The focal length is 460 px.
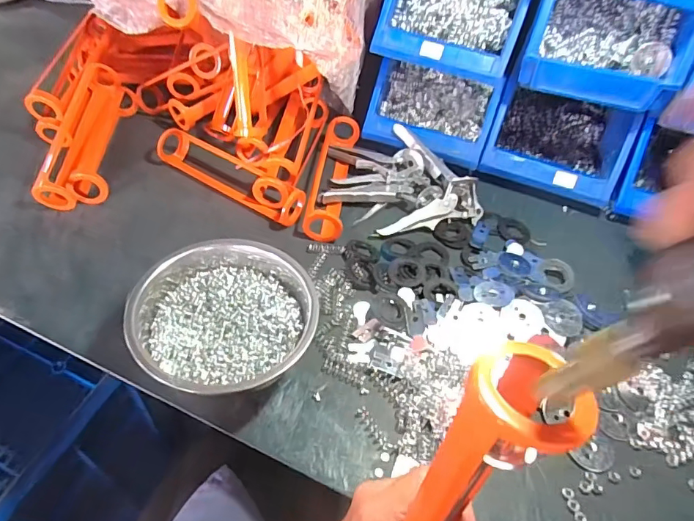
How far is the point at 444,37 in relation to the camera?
0.696m

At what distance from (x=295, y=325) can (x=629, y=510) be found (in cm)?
35.7

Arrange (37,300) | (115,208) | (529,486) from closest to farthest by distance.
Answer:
(529,486), (37,300), (115,208)

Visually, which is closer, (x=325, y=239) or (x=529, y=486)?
(x=529, y=486)

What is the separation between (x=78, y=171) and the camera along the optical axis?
0.623 m

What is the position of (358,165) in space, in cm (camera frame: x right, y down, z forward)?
(1.7, -14.9, 72.3)

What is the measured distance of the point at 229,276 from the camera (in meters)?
0.522

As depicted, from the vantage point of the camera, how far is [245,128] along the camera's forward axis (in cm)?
69.5

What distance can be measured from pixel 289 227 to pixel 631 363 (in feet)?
1.727

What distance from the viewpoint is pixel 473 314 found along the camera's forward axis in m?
0.548

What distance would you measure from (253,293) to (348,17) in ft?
1.385

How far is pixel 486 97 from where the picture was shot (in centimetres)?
75.7

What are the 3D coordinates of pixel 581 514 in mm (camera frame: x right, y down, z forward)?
(214, 232, 433)

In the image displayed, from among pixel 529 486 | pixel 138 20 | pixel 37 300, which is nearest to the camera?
pixel 529 486

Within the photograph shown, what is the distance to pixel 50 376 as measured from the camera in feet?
2.201

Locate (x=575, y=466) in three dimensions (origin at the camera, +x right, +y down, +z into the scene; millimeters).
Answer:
(223, 201, 463)

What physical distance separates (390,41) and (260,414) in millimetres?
547

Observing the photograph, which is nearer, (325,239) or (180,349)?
(180,349)

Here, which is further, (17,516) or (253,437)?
(17,516)

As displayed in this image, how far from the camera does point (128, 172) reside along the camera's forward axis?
2.224ft

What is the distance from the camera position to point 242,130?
69.9 centimetres

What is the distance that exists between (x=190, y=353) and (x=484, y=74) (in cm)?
53.7

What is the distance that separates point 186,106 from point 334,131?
246 mm
